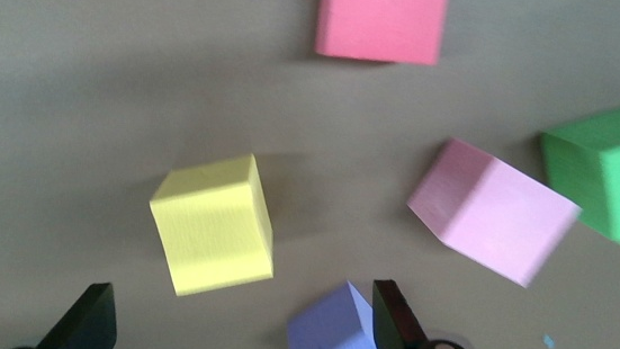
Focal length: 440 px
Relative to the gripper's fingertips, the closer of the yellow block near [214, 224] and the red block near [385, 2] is the yellow block.
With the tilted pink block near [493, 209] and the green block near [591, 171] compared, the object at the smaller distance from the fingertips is the tilted pink block.
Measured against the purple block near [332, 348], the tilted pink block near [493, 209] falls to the right in the image.
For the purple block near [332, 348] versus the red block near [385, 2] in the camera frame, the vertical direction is down.
